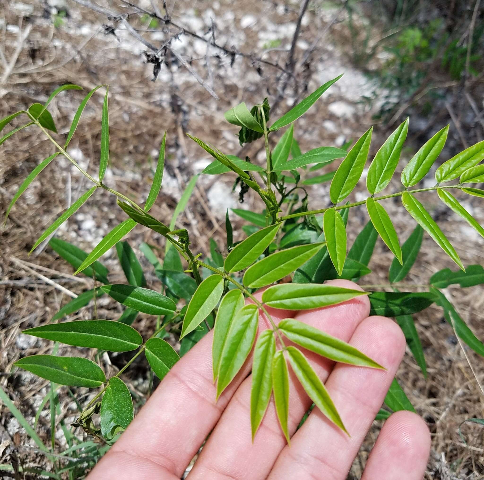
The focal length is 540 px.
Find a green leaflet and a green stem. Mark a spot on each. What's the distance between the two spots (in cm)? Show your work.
Green leaflet: pixel (91, 334), depth ≈ 20.8 cm
Green stem: pixel (364, 201), depth ≈ 19.9 cm
Gap across the image ≈ 11.6 cm
Depth gap = 20.8 - 19.9 = 0.9 cm
Total distance = √(gap across the image² + depth gap²) = √(11.6² + 0.9²) = 11.6 cm
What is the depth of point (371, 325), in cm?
23.4
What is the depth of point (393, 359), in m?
0.231
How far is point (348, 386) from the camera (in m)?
0.228
